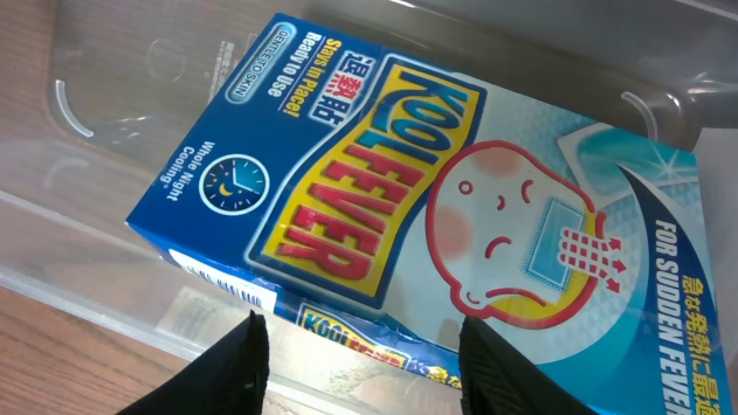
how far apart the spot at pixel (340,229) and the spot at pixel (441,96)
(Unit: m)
About 0.07m apart.
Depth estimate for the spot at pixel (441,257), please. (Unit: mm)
122mm from the camera.
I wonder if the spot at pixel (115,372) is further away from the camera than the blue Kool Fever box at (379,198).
yes
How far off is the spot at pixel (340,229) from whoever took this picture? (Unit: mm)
That's 122mm.
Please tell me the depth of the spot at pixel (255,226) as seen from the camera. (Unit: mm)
Estimated at 120mm.
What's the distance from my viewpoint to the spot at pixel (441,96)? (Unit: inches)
It's about 6in away.
